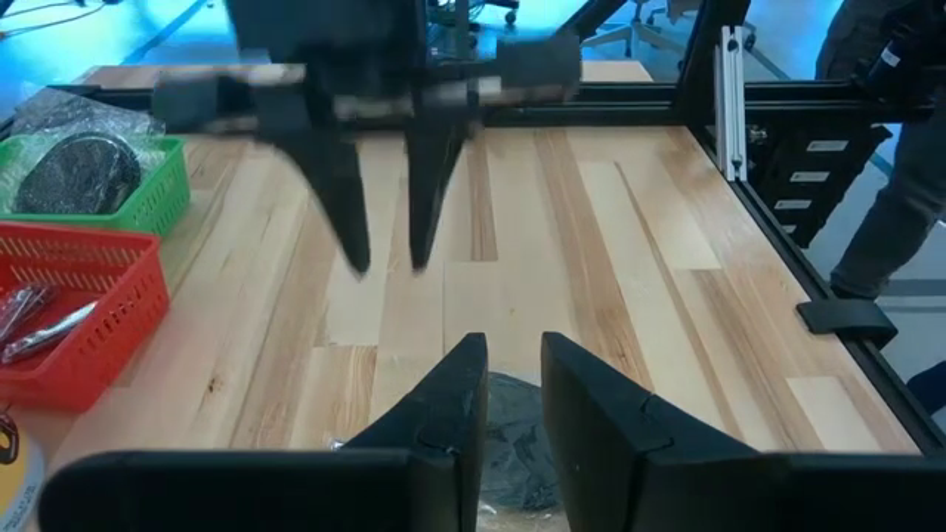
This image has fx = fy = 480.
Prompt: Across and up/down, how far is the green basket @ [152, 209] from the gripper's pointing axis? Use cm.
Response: 26.6 left / 2.6 down

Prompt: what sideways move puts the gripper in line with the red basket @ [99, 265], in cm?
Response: 27.7 left

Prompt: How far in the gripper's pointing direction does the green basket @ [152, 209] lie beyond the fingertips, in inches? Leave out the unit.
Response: 10.7

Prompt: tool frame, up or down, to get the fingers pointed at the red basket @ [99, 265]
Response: down

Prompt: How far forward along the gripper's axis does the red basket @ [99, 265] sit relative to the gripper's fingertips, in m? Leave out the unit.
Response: 0.219

